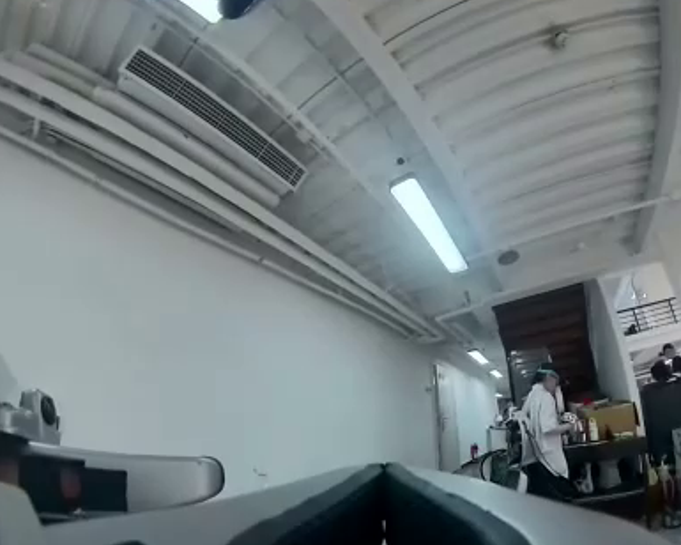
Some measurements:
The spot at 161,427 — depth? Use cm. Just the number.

122.4

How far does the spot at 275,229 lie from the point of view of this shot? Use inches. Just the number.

75.2

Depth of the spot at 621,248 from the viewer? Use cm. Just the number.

198.2

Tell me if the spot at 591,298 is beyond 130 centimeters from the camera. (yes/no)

Yes

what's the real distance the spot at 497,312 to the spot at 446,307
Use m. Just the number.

0.714

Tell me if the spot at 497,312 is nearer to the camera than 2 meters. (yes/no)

No

